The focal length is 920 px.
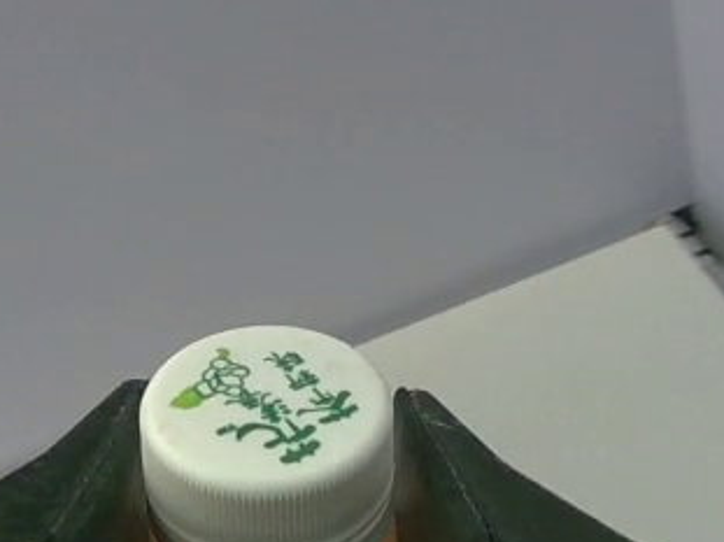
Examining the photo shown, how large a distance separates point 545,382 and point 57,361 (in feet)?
1.396

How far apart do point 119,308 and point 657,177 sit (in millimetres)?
484

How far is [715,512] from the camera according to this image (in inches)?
24.38

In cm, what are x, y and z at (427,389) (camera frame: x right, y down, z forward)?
(5.4, 10.1, 78.0)

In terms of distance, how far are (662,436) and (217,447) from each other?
62.4 centimetres

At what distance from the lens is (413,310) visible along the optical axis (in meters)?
0.858

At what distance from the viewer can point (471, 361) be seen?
78.7 cm

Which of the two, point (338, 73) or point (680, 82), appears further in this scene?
point (680, 82)

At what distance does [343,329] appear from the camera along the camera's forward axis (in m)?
0.855

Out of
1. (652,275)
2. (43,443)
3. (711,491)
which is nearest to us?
(711,491)

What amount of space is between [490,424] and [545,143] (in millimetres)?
238

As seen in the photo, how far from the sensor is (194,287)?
0.790 metres

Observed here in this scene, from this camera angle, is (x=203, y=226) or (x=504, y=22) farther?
(x=203, y=226)

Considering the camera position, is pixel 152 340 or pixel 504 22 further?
pixel 152 340

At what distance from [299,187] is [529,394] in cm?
24.9

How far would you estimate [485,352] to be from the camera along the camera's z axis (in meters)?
0.789

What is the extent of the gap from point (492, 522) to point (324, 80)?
63.3cm

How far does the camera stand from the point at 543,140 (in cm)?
77.5

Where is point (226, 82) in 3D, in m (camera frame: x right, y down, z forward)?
(-0.101, -0.140, 0.682)

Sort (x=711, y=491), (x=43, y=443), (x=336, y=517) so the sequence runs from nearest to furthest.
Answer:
(x=336, y=517)
(x=711, y=491)
(x=43, y=443)

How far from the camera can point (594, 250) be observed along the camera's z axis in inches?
33.77

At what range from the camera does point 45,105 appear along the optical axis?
0.659m

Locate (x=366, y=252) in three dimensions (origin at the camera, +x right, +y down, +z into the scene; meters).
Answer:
(0.003, -0.016, 0.807)
